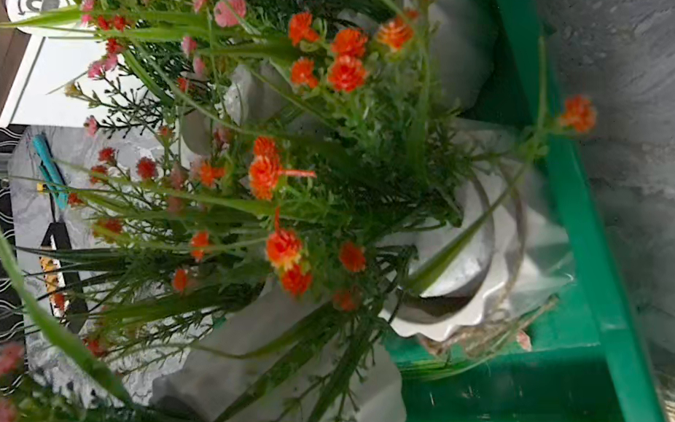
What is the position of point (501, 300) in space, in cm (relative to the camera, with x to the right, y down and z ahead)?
(6.3, 3.2, 19.6)

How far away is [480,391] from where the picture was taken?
278 millimetres

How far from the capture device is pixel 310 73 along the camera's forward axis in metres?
0.141

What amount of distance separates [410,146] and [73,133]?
621 millimetres

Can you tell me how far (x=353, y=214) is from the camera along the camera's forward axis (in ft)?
0.485

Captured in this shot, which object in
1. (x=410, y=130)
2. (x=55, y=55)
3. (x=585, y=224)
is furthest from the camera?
(x=55, y=55)

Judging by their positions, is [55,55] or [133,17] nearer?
[133,17]

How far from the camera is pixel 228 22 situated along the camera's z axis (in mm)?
183

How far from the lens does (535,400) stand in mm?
258

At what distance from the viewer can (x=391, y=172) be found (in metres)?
0.155

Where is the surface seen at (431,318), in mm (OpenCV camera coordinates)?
(37, 40, 199)

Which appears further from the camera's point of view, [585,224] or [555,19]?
[555,19]

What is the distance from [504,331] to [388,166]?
0.339ft

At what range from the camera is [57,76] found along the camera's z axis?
1.482 feet

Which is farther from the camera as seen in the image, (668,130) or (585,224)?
(668,130)

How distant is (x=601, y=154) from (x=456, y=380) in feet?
0.448

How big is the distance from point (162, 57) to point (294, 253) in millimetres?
159

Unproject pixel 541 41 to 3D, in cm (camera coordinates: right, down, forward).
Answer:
(7.8, -6.1, 19.3)

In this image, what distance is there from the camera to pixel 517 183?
18.7 centimetres

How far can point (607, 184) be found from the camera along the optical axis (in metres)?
0.237

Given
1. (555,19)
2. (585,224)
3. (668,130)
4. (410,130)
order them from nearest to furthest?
(410,130) → (585,224) → (668,130) → (555,19)

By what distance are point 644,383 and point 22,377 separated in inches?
7.69

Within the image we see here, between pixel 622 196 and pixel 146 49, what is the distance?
238mm
